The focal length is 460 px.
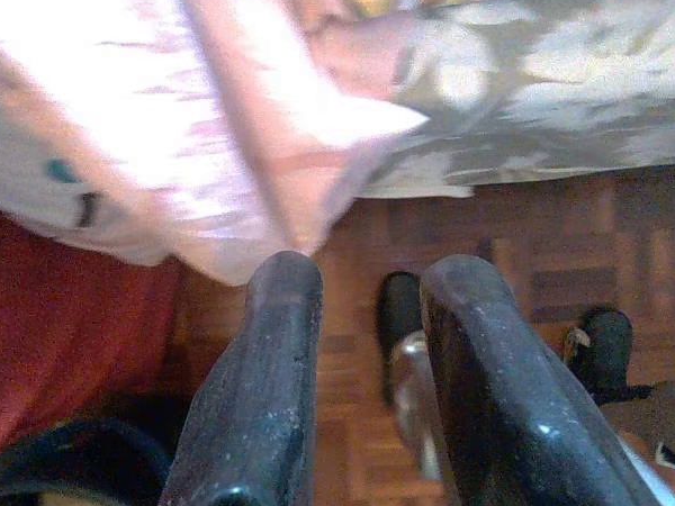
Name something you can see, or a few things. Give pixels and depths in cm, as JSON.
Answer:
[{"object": "blanket", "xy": [110, 108], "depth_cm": 15.8}]

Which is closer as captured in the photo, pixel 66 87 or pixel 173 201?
pixel 66 87

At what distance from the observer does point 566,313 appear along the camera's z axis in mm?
675

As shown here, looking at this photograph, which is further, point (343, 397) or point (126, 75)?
point (343, 397)

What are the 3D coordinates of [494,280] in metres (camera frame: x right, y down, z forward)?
(0.030, 0.005, 0.085)

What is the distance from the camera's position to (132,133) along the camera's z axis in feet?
0.537

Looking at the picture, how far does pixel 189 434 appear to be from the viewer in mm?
58

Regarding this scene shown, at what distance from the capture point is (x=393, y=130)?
225 millimetres

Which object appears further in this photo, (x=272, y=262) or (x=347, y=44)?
(x=347, y=44)

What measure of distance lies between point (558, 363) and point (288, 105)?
15.9cm

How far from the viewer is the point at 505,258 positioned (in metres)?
0.667

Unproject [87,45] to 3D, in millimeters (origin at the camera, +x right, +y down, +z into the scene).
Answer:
(-82, -68, 148)

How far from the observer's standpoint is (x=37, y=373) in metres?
0.389

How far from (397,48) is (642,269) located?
0.628 metres

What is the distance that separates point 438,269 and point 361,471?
70.0 centimetres

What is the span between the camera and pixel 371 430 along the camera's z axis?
692mm

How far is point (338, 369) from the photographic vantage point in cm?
69.0

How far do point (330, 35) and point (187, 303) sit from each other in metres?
0.556
